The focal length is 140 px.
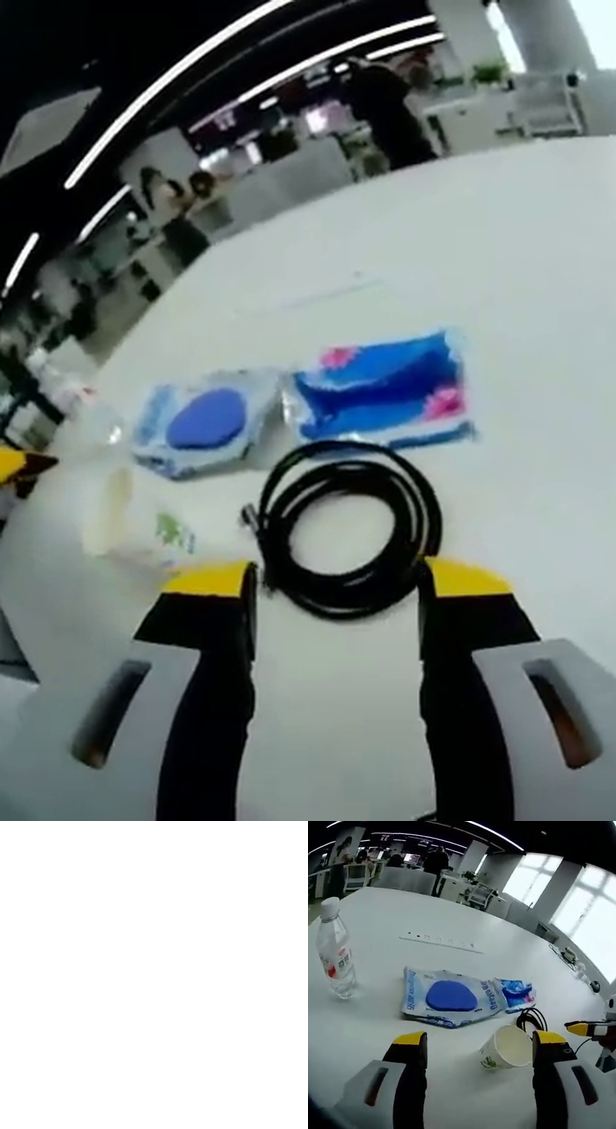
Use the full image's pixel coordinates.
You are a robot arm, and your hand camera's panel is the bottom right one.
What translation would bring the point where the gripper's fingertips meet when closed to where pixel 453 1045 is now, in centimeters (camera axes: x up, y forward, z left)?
(-7.3, 9.1, 3.2)

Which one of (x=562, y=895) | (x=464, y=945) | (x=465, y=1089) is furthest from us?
(x=562, y=895)

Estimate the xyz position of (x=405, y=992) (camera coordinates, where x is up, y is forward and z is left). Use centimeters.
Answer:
(-3.1, 22.8, 10.2)

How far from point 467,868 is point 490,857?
1541 mm

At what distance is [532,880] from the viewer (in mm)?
2586

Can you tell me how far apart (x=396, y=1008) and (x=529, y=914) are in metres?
1.631

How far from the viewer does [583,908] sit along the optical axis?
148.5 cm

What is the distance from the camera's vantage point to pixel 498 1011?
0.281m

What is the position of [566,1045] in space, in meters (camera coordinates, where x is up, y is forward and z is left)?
(-0.050, 0.063, -0.070)

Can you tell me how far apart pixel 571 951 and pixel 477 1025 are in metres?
1.535

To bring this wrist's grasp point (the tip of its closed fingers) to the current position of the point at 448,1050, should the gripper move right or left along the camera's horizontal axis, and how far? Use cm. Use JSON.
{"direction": "left", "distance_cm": 4.0}

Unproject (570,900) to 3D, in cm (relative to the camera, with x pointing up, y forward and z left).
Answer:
(148.1, 170.7, -206.9)

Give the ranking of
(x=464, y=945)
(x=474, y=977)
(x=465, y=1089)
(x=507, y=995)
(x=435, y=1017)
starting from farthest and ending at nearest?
(x=464, y=945), (x=474, y=977), (x=507, y=995), (x=435, y=1017), (x=465, y=1089)

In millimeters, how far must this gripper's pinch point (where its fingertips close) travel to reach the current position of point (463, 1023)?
137

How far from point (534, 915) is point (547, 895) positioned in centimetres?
59.7

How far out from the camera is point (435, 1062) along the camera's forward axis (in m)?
0.183

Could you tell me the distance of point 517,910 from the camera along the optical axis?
130.5 centimetres

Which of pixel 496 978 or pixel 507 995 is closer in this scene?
pixel 507 995

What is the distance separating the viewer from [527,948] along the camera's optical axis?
0.745m

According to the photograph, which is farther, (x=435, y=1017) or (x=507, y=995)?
(x=507, y=995)

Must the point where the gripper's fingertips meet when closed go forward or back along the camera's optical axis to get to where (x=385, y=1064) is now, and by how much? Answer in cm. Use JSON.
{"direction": "back", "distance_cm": 6.4}

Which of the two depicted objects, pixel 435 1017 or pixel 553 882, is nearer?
pixel 435 1017

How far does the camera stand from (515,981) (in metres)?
0.415

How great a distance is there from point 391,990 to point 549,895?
3.296 meters

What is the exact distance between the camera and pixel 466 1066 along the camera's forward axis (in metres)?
0.192

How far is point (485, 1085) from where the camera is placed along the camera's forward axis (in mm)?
171

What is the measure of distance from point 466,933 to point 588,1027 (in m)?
0.530
